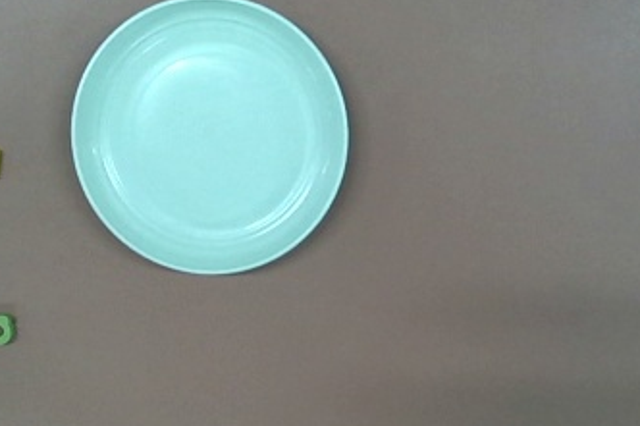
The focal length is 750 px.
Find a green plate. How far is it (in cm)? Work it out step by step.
Pixel: (213, 135)
Opposite edges: (70, 134), (349, 134)
Span in pixels = 349 − 70 = 279 px
Physical span ≈ 20.0 cm
Distance = focal length × physical span ÷ span in pixels = 750 × 20.0 ÷ 279 = 53.8 cm
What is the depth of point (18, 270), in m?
0.584
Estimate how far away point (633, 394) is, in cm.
59.5
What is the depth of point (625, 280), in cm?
57.7
